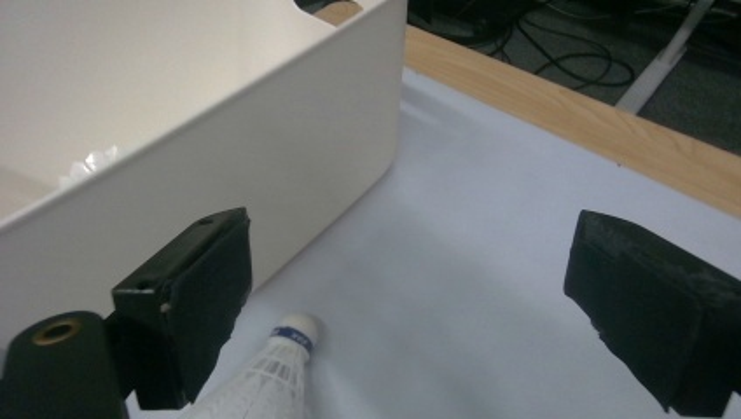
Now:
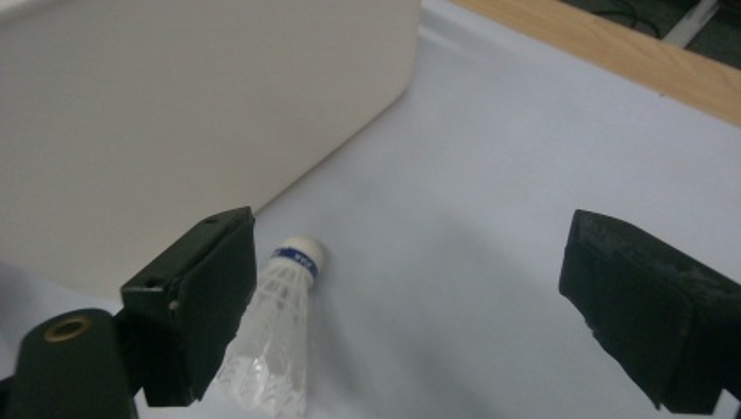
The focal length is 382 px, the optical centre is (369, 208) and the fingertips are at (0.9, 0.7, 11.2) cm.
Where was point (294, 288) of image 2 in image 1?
[292, 366]
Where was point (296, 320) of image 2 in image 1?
[294, 396]
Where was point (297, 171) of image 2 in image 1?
[293, 252]
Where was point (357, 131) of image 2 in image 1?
[348, 209]
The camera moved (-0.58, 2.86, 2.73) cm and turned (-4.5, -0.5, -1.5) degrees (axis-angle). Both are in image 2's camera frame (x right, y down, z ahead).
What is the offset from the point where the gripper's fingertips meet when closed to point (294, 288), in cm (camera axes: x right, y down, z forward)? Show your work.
Same point in image 1: (292, 366)
Lens distortion: small
Corrected for the turn = (292, 366) rotated by (4.5, 0.5, 1.5) degrees = (294, 330)
Disparity in y = 330 - 288 = 42 px
Pixels from centre = 330 - 208 = 122 px
Depth = (focal length · move down - pixels from centre · move ahead) / disparity = (382 · 2.86 - 122 · 2.73) / 42 = (1092.52 - 333.06) / 42 = 759.46 / 42 = 18.1 cm
Right of the camera = (x - centre x) · depth / focal length = (294 - 369) · 18.1 / 382 = -3.6 cm
Down from the camera = (y - centre y) · depth / focal length = (288 - 208) · 18.1 / 382 = 3.8 cm
From the fingertips = (right, down, depth) - fingertips = (-3.6, 3.8, 18.1) - (0.9, 0.7, 11.2) = (-4.5, 3.1, 6.9) cm
Between the fingers? no
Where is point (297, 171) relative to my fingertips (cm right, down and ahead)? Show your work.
Same point in image 1: (293, 252)
Lens distortion: small
Corrected for the turn = (293, 252) rotated by (4.5, 0.5, 1.5) degrees = (296, 220)
Disparity in y = 220 - 171 = 49 px
Pixels from centre = 220 - 208 = 12 px
Depth = (focal length · move down - pixels from centre · move ahead) / disparity = (382 · 2.86 - 12 · 2.73) / 49 = (1092.52 - 32.76) / 49 = 1059.76 / 49 = 21.6 cm
Right of the camera = (x - centre x) · depth / focal length = (297 - 369) · 21.6 / 382 = -4.1 cm
Down from the camera = (y - centre y) · depth / focal length = (171 - 208) · 21.6 / 382 = -2.1 cm
From the fingertips = (right, down, depth) - fingertips = (-4.1, -2.1, 21.6) - (0.9, 0.7, 11.2) = (-5.0, -2.8, 10.4) cm
Between the fingers? no
